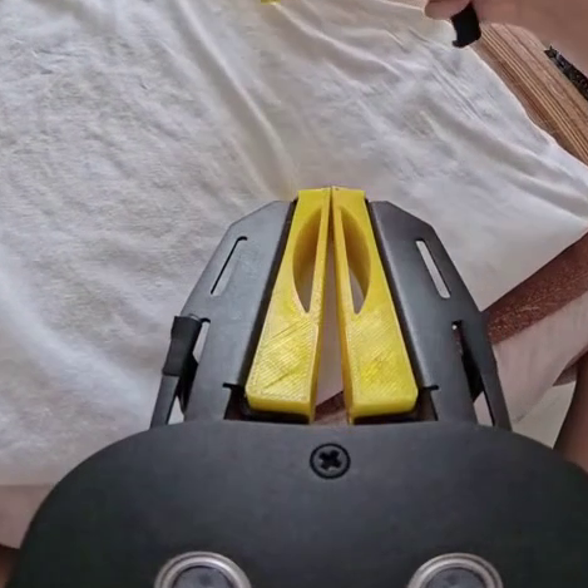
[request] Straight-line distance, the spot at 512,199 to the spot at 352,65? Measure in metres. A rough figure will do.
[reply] about 0.20 metres
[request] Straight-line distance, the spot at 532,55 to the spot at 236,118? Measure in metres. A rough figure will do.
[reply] about 0.74 metres
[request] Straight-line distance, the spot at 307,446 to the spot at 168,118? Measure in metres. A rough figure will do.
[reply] about 0.20 metres
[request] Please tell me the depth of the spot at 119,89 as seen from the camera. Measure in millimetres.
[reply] about 182 millimetres
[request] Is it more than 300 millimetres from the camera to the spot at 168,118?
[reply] nope
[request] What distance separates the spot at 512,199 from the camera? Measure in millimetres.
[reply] about 285 millimetres
